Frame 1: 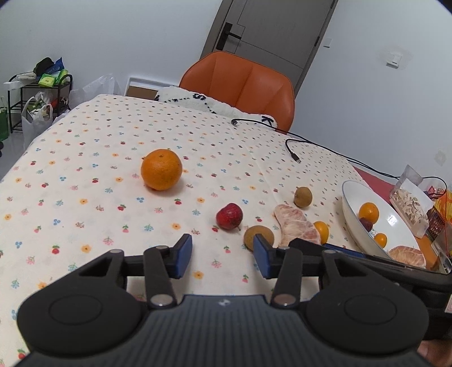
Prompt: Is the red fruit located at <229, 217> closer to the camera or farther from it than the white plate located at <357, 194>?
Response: closer

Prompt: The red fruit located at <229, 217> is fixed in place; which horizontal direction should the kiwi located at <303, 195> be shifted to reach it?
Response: left

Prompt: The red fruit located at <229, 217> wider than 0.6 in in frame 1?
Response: Yes

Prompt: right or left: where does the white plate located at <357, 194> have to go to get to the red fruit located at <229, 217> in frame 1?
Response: left

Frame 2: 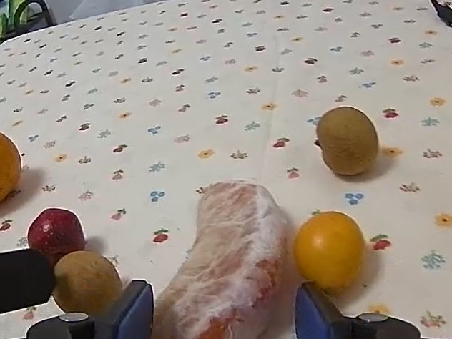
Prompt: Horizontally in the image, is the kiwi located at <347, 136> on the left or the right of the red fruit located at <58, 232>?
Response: right

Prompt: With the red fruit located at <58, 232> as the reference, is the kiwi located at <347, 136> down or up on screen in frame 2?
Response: up

